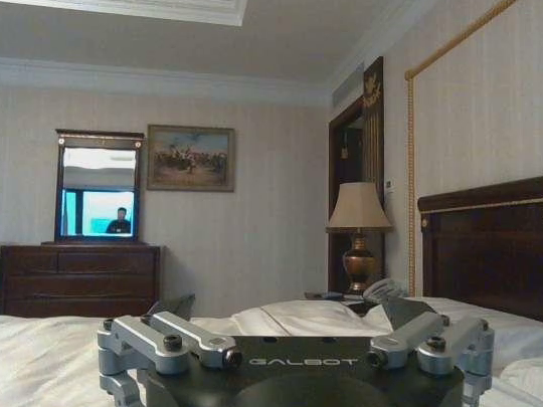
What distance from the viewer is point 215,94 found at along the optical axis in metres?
3.678

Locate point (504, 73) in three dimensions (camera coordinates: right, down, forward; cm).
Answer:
(97.0, -54.0, 163.8)

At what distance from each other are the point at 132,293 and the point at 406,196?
6.825ft

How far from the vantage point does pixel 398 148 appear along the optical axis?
248.6cm

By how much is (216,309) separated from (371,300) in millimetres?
1781

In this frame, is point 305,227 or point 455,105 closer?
point 455,105

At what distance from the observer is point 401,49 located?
250.1 cm

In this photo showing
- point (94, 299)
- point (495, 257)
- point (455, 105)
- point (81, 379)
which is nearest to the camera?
point (81, 379)

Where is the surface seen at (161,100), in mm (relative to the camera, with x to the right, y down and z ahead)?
(-995, -928, 3575)

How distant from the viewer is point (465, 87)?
187.9cm

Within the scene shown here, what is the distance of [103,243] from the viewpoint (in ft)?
10.075

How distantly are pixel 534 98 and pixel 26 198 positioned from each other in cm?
355.6

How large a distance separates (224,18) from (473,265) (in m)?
2.249

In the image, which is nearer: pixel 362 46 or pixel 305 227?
pixel 362 46

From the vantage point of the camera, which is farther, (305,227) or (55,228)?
(305,227)

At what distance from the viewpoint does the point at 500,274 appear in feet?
5.129

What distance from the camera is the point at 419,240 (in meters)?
2.201

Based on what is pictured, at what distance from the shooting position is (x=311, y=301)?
5.556ft

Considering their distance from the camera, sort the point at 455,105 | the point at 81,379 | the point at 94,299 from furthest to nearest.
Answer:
the point at 94,299 → the point at 455,105 → the point at 81,379

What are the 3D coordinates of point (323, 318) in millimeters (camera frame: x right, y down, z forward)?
(171, 378, 1287)

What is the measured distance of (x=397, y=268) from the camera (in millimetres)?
2433

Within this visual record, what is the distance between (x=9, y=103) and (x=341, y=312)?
3363 millimetres

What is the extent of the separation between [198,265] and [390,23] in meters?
2.446
